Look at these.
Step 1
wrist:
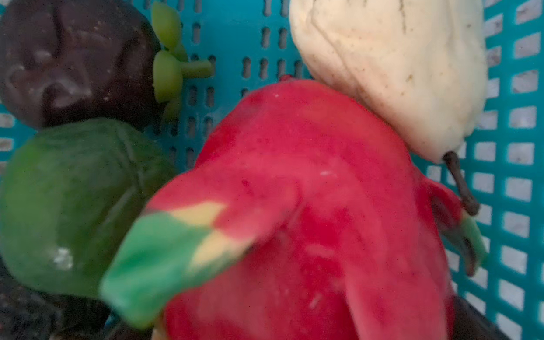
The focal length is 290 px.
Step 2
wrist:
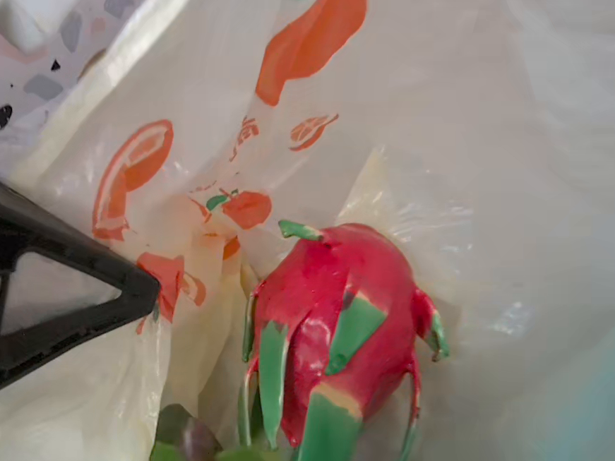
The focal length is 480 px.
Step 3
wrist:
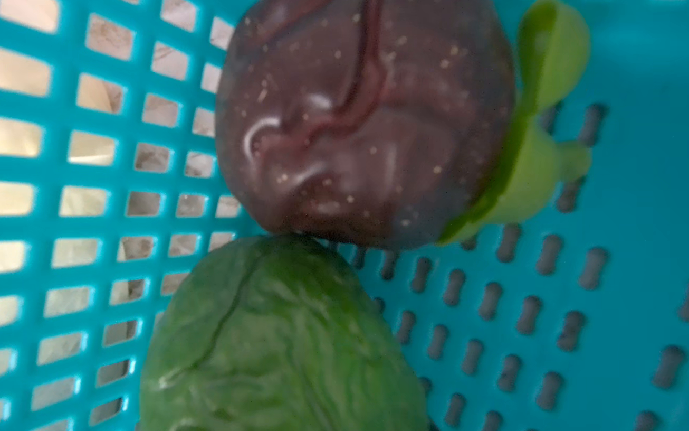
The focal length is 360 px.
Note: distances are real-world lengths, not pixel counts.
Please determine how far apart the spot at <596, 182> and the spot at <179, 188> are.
4.2 inches

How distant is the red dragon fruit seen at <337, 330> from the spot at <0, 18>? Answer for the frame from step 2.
7.0 inches

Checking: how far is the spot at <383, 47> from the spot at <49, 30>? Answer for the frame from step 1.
4.6 inches

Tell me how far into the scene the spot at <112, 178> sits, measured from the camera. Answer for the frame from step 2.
6.3 inches

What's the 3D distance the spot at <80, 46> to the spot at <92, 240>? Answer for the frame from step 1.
2.6 inches

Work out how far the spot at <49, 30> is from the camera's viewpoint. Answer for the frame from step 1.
4.3 inches

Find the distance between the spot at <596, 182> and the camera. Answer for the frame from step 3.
3.7 inches

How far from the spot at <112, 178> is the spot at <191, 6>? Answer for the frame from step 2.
2.3 inches

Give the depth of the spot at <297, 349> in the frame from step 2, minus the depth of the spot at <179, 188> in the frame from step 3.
5.6 inches

